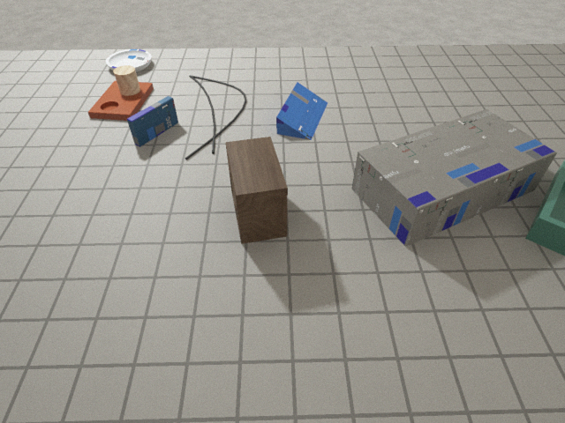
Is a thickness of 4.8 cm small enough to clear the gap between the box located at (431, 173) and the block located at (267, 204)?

Yes

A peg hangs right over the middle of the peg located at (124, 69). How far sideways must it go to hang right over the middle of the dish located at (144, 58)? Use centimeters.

9.7

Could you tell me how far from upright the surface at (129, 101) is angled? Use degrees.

90

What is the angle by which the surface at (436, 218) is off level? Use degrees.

90

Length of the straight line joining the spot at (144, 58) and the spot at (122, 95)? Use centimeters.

12.7

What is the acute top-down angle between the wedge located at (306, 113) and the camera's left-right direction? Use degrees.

73

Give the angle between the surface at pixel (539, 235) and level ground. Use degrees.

90

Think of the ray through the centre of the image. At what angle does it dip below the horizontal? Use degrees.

45

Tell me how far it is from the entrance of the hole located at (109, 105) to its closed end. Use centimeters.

0.6

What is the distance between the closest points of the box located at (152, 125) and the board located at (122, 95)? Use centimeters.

4.6

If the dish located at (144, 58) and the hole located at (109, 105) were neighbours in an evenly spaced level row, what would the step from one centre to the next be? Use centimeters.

13.5

